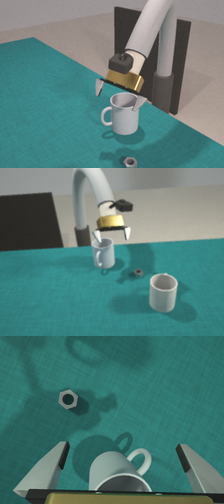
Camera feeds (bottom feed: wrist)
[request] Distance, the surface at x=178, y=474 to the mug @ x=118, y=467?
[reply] I'd say 18.6 centimeters.
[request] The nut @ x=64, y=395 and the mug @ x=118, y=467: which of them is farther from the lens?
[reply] It's the nut.
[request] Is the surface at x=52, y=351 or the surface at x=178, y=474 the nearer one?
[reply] the surface at x=52, y=351
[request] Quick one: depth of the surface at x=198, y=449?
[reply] Roughly 30.5 centimeters.
